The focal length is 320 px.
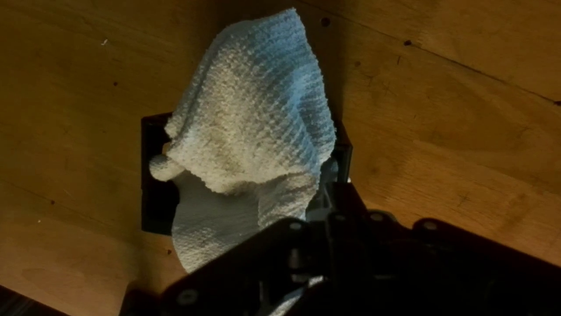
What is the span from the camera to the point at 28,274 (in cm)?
42.0

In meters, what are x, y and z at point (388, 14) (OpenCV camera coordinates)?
(0.095, -0.130, 0.288)

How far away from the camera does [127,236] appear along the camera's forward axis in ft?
1.268

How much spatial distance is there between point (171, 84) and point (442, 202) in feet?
0.987

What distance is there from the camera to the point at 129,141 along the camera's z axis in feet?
1.165

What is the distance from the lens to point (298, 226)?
0.391ft

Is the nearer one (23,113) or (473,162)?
(473,162)

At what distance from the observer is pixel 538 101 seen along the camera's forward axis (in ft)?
0.943

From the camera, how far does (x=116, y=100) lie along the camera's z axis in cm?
34.5

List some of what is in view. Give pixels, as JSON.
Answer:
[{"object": "pale towel", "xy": [250, 105]}]

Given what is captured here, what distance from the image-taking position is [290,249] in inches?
4.41

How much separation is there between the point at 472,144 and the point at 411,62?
97 mm

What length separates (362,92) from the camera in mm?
307

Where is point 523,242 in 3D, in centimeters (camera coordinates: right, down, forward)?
(24.0, 8.2, 32.0)

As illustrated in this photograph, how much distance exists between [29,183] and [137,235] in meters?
0.146

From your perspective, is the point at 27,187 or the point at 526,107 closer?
the point at 526,107

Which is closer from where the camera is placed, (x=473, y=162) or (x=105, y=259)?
(x=473, y=162)

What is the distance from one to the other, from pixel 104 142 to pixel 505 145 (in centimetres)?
41.1
